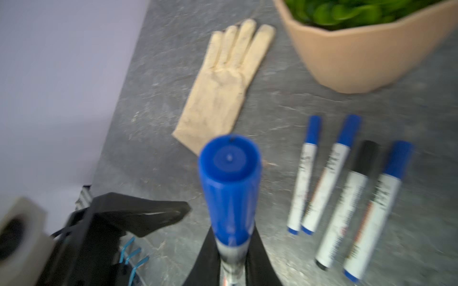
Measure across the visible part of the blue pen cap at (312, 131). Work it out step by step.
Actual size: about 3.4 cm
Opposite edges: (310, 143), (316, 115)
Size in pixels = sqrt((316 - 310)^2 + (143 - 115)^2) = 29 px
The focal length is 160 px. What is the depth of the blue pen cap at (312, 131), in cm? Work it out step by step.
Depth = focal length * actual size / size in pixels = 160 * 3.4 / 29 = 18.8 cm
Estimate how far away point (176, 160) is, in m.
0.342
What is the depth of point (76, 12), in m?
0.470
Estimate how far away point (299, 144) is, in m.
0.216
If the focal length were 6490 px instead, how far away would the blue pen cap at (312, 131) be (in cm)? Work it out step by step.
Depth = focal length * actual size / size in pixels = 6490 * 3.4 / 29 = 760.9 cm
